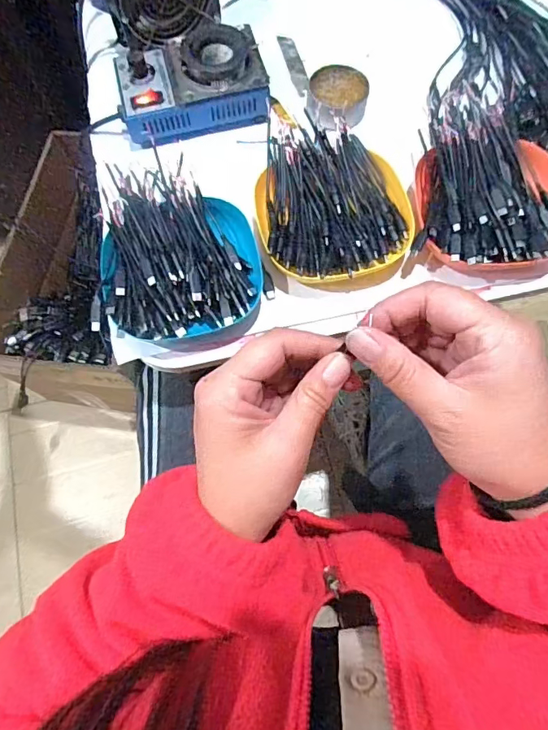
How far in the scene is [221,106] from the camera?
480mm

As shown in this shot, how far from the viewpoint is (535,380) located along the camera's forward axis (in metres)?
0.215

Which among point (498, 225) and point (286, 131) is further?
point (286, 131)

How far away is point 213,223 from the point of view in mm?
436

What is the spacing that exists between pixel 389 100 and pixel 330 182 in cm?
15.4

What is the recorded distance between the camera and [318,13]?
1.876ft

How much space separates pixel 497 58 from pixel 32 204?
2.355 ft

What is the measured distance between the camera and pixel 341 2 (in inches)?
22.76

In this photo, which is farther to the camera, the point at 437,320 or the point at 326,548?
the point at 326,548

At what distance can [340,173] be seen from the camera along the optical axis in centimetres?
44.8

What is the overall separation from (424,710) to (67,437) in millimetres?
857

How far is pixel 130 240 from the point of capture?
0.419m

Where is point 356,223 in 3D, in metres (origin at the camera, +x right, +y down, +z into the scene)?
(0.076, -0.129, 0.435)

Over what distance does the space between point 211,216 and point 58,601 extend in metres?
0.326

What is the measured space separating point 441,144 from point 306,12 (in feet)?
0.915

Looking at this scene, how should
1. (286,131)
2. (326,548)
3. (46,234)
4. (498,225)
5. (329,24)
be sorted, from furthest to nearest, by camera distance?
(46,234)
(329,24)
(286,131)
(498,225)
(326,548)

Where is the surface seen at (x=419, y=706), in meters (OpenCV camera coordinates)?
(0.057, 0.135, 0.187)

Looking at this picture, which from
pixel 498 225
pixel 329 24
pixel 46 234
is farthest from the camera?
pixel 46 234

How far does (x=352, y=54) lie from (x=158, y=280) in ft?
1.204

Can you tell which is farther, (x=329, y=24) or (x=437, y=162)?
(x=329, y=24)

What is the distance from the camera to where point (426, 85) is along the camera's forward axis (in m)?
0.512

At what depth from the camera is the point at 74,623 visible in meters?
0.264

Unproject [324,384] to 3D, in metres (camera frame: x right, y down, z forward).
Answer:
(0.027, 0.010, 0.248)
